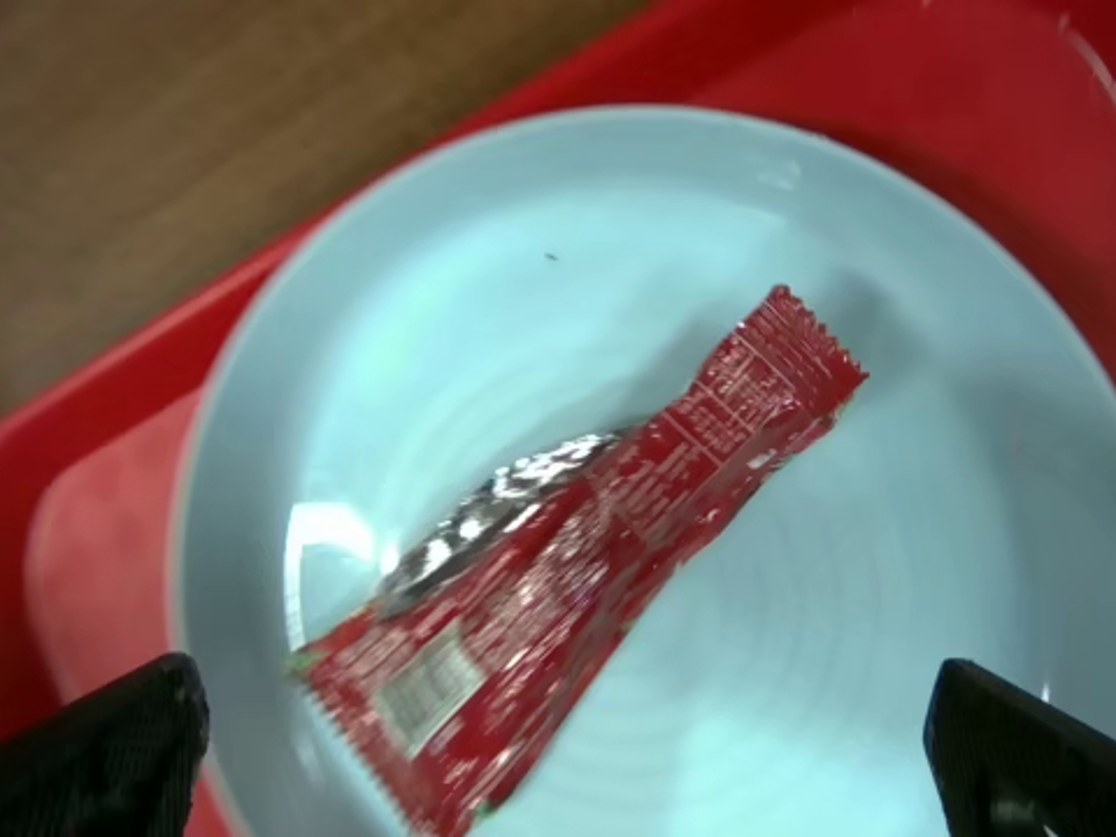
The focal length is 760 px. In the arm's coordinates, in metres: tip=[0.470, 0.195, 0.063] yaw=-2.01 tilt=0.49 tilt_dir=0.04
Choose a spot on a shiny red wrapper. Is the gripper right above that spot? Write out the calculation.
Shiny red wrapper: pixel (449, 682)
Going straight down, the gripper lands at: (623, 605)
Gap right in the picture ≈ -0.036 m
Gap up in the picture ≈ -0.019 m
Picture right, in the arm's axes = (cos(yaw), sin(yaw)) = (cos(-2.01), sin(-2.01)) = (-0.425, -0.905)
Picture up, in the arm's axes = (-sin(yaw), cos(yaw)) = (0.905, -0.425)
Move = gap right · picture right + gap up · picture up = -0.036 · (-0.425, -0.905) + (-0.019) · (0.905, -0.425) = (-0.002, 0.041) m
Goal = tip + move = (0.470, 0.195) + (-0.002, 0.041) = (0.468, 0.236) m
Length of the move = √((-0.002)² + 0.041²) = 0.041 m
Lined up (within 0.02 m)? 0.041 ≥ 0.02, so no
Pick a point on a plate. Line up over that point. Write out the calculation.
Plate: pixel (503, 305)
Going straight down, the gripper lands at: (623, 605)
Gap right in the picture ≈ -0.025 m
Gap up in the picture ≈ 0.057 m
Picture right, in the arm's axes = (cos(yaw), sin(yaw)) = (cos(-2.01), sin(-2.01)) = (-0.425, -0.905)
Picture up, in the arm's axes = (-sin(yaw), cos(yaw)) = (0.905, -0.425)
Move = gap right · picture right + gap up · picture up = -0.025 · (-0.425, -0.905) + 0.057 · (0.905, -0.425) = (0.062, -0.002) m
Goal = tip + move = (0.470, 0.195) + (0.062, -0.002) = (0.532, 0.193) m
Length of the move = √(0.062² + (-0.002)²) = 0.062 m
Already lined up (within 0.02 m)? 0.062 ≥ 0.02, so no
